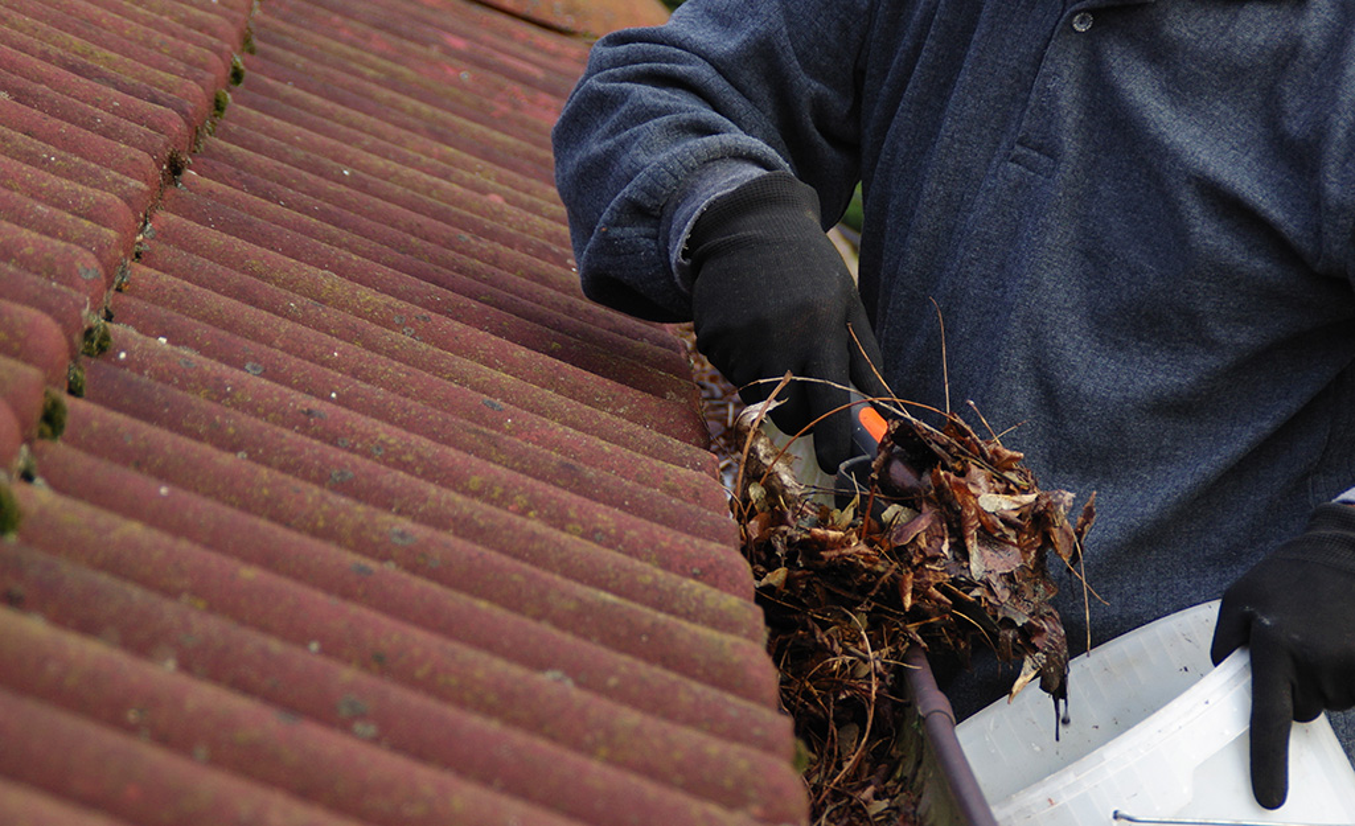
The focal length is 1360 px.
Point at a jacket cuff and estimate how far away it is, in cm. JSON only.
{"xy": [697, 205], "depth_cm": 81.1}
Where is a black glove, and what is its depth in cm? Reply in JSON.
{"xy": [781, 308], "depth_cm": 78.9}
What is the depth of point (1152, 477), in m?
0.914
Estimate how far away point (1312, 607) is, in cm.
74.7
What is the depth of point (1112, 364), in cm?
90.0
